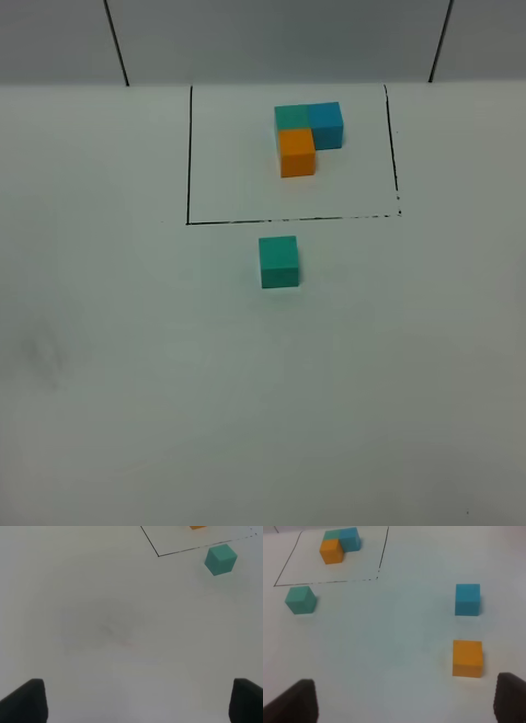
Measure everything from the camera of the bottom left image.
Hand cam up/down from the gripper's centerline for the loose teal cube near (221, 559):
Up.
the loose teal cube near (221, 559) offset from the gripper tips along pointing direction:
26 centimeters.
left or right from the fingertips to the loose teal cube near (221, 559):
Right.
